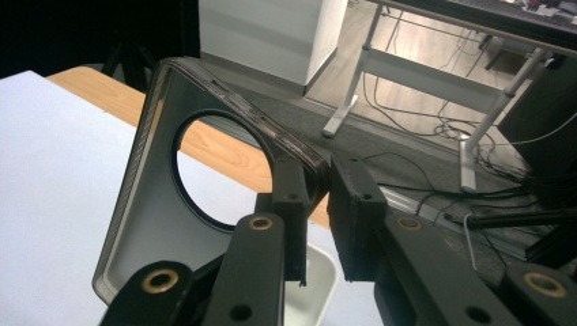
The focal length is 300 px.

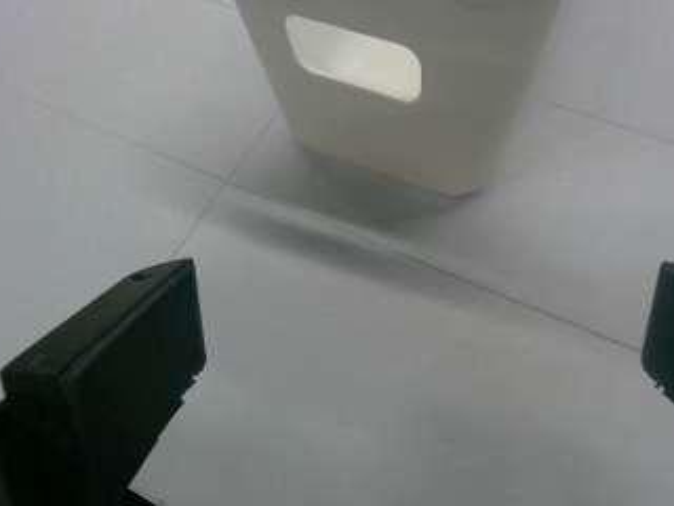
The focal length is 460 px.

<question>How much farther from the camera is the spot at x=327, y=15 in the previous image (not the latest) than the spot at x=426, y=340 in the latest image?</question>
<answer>1.537 meters</answer>
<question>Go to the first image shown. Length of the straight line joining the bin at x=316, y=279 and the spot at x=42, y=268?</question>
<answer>0.287 meters</answer>
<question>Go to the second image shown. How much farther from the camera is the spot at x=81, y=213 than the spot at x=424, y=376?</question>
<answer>0.047 meters</answer>
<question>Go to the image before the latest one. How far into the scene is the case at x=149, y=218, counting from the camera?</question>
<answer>0.139 meters</answer>
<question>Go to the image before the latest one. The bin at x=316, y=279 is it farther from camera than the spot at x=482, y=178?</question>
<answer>nope</answer>
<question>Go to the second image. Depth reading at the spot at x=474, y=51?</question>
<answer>0.104 meters</answer>
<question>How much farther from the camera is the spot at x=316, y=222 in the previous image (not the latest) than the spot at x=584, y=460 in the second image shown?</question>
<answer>0.289 meters</answer>
